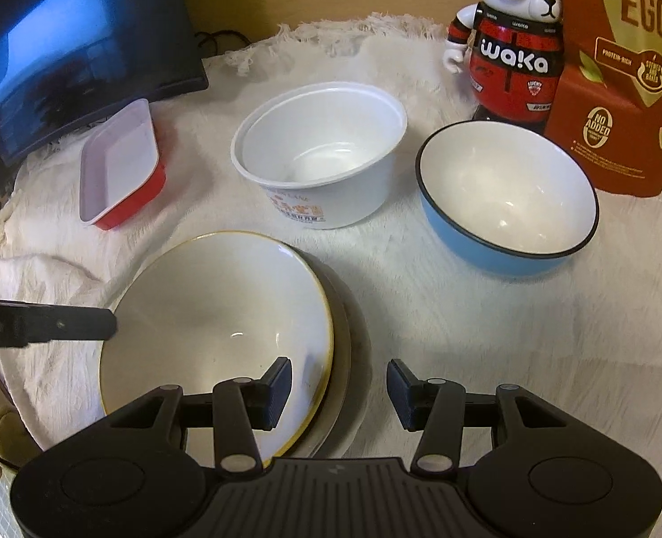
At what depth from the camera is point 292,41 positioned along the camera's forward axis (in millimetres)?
349

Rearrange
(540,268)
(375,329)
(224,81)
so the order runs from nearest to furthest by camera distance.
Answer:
1. (540,268)
2. (375,329)
3. (224,81)

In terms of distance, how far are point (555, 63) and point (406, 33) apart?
17.9 centimetres

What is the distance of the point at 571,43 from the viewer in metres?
0.181

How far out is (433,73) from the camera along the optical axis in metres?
0.333

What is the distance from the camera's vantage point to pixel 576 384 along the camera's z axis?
183mm

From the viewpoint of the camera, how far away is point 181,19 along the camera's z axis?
0.850 ft

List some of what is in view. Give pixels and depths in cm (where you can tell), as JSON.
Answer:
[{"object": "white plastic bowl", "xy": [320, 151], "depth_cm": 34.8}, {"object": "dark monitor", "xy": [65, 57]}, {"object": "blue bowl", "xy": [508, 187], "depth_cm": 26.0}, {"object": "grey plate", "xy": [341, 365]}, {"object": "orange egg box", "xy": [624, 88]}]

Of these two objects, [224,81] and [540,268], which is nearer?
[540,268]

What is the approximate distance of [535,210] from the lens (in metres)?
0.249

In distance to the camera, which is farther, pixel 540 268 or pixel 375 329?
pixel 375 329

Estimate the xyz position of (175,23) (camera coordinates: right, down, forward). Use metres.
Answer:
(-0.171, -0.270, 0.264)

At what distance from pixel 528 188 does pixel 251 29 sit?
417mm

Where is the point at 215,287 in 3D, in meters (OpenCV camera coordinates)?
(-0.068, 0.011, 0.190)

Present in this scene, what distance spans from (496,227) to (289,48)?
32.3 centimetres

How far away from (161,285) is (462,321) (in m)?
0.205

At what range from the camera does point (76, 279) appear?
11.79 inches

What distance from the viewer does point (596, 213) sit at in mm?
174
